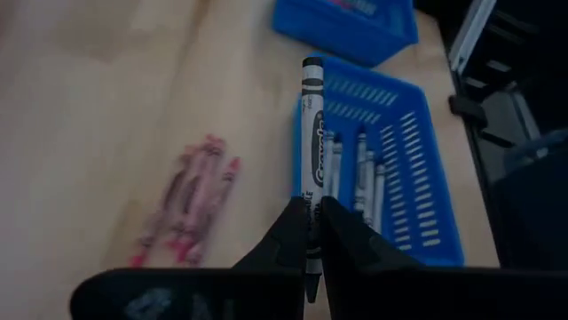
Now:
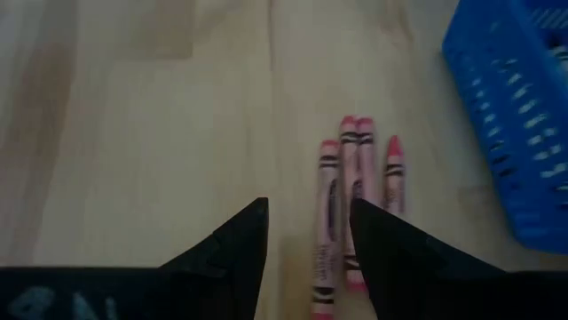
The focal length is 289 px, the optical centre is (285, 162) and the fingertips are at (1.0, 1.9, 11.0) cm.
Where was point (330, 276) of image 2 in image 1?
[153, 231]
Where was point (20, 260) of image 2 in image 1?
out of view
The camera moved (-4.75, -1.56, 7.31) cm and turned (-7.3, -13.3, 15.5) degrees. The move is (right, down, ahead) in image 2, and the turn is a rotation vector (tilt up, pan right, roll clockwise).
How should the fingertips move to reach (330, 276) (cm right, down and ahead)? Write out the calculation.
Match in image 1: (153, 231)
Lens distortion: small
Corrected for the turn = (153, 231) rotated by (7.3, 13.3, -15.5) degrees = (245, 211)
Parallax in x = 245 − 330 = -85 px
Pixels from centre = 245 − 285 = -40 px
Depth = (focal length × move right − pixels from centre × move ahead) ÷ parallax = (289 × (-4.75) − (-40) × 7.31) ÷ (-85) = (-1372.75 − (-292.4)) ÷ (-85) = -1080.35 ÷ (-85) = 12.7 cm
Right of the camera = (x − centre x) × depth ÷ focal length = (330 − 285) × 12.7 ÷ 289 = 2.0 cm
Down from the camera = (y − centre y) × depth ÷ focal length = (276 − 162) × 12.7 ÷ 289 = 5.0 cm
From the fingertips = (right, down, depth) − fingertips = (2.0, 5.0, 12.7) − (1.0, 1.9, 11.0) = (1.0, 3.1, 1.7) cm
Would closing now pinch that exact spot? no
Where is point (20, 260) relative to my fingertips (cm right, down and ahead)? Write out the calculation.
Match in image 1: out of view, so can't triangulate
Estimated depth ≈ 12.7 cm
Right of the camera ≈ -11.8 cm
Down from the camera ≈ 4.3 cm
From the fingertips = (right, down, depth) − fingertips = (-11.8, 4.3, 12.7) − (1.0, 1.9, 11.0) = (-12.8, 2.4, 1.7) cm
Would closing now pinch that exact spot? no
